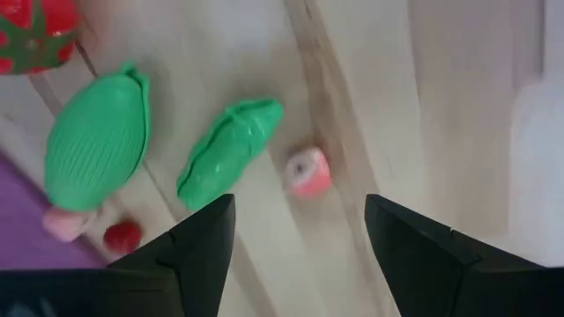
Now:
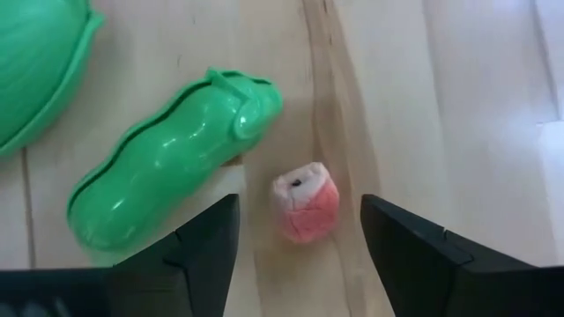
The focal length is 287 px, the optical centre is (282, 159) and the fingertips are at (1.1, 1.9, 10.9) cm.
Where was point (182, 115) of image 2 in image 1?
[219, 145]
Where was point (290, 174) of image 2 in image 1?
[296, 159]
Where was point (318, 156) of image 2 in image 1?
[317, 135]
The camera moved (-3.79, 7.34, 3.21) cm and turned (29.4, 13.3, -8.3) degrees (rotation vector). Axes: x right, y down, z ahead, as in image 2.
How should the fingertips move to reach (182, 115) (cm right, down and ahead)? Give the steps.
In image 1: (219, 145)
Lens distortion: small
Without the rotation = (219, 145) rotated by (-29.4, -13.3, 8.3) degrees = (122, 292)
Disparity in y = 292 - 115 = 177 px
Pixels from centre = 292 - 159 = 133 px
Depth = (focal length · move down - pixels from centre · move ahead) / disparity = (287 · 7.34 - 133 · 3.21) / 177 = (2106.58 - 426.93) / 177 = 1679.65 / 177 = 9.5 cm
Right of the camera = (x - centre x) · depth / focal length = (182 - 282) · 9.5 / 287 = -3.3 cm
Down from the camera = (y - centre y) · depth / focal length = (115 - 159) · 9.5 / 287 = -1.5 cm
Offset = (right, down, depth) - fingertips = (-3.3, -1.5, 9.5) - (1.1, 1.9, 10.9) = (-4.4, -3.4, -1.4) cm
Between the fingers? no
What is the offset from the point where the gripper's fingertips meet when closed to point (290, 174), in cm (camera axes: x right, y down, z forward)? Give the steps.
In image 1: (296, 159)
Lens distortion: small
Without the rotation = (296, 159) rotated by (-29.4, -13.3, 8.3) degrees = (212, 319)
Disparity in y = 319 - 174 = 145 px
Pixels from centre = 319 - 159 = 160 px
Depth = (focal length · move down - pixels from centre · move ahead) / disparity = (287 · 7.34 - 160 · 3.21) / 145 = (2106.58 - 513.6) / 145 = 1592.98 / 145 = 11.0 cm
Right of the camera = (x - centre x) · depth / focal length = (290 - 282) · 11.0 / 287 = 0.3 cm
Down from the camera = (y - centre y) · depth / focal length = (174 - 159) · 11.0 / 287 = 0.6 cm
Offset = (right, down, depth) - fingertips = (0.3, 0.6, 11.0) - (1.1, 1.9, 10.9) = (-0.8, -1.3, 0.1) cm
Between the fingers? maybe
